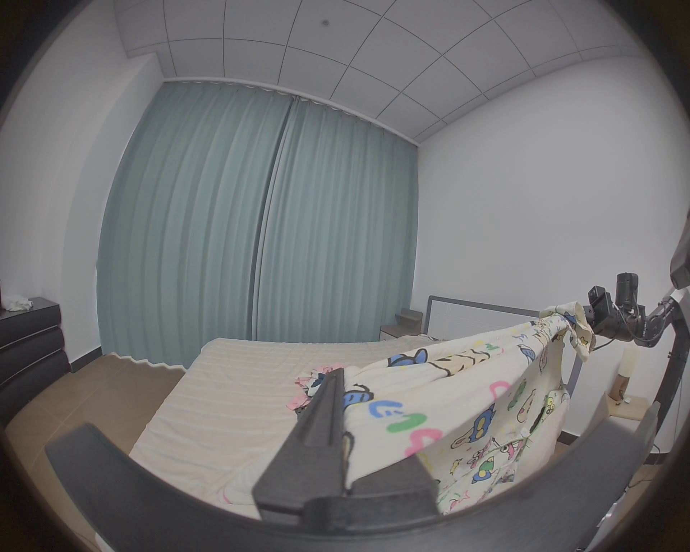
is pixel (214, 358) more distant from the lens than pixel (300, 336)
Answer yes or no.
Answer:
No
depth from camera for pixel (237, 222)
I need it in m.
Answer:
About 1.4 m
Find the depth of pixel (405, 124). I need it in m.
Answer:
About 1.9 m
Report the depth value at pixel (332, 188). I need it in m.
Answer:
About 1.8 m
From the camera, how far is pixel (293, 383)? I need it in m.
Answer:
About 0.8 m
What is the distance between the camera and pixel (363, 177)? I need it in m.
Answer:
About 1.9 m
